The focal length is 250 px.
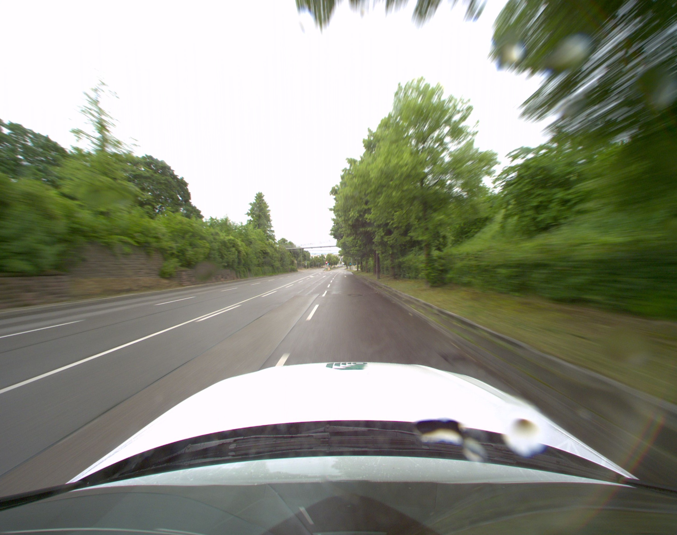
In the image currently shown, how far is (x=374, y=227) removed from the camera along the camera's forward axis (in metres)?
17.6

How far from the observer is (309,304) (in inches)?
418

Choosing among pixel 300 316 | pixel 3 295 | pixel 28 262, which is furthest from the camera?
pixel 28 262

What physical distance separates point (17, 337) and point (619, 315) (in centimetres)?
1189

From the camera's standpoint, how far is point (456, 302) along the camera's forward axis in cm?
749

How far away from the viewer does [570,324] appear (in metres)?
4.18

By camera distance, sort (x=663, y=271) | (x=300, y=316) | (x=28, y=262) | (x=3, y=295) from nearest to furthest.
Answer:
(x=663, y=271) < (x=300, y=316) < (x=3, y=295) < (x=28, y=262)

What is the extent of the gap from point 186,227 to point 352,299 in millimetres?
16870

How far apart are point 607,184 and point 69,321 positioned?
12828 millimetres

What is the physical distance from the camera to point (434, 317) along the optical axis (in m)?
6.59

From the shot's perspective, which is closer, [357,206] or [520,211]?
[357,206]

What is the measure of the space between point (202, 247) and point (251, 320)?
18.4 metres

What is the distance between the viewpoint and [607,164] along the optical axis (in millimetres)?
3422

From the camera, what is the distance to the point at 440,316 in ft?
21.9

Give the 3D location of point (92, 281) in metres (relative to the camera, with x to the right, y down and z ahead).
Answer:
(-12.94, 0.81, 13.06)

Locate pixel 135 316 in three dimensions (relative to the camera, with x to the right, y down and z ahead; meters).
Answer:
(-6.55, 1.58, 7.97)

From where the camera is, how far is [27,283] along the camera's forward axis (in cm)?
953

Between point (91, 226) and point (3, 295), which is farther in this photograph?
point (91, 226)

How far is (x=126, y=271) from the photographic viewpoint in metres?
15.2

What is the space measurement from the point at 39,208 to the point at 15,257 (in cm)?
208

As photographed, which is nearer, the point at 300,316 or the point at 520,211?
the point at 300,316

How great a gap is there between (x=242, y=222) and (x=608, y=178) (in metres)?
40.2

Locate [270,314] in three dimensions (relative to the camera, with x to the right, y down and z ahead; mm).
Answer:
(-2427, 1579, 8446)
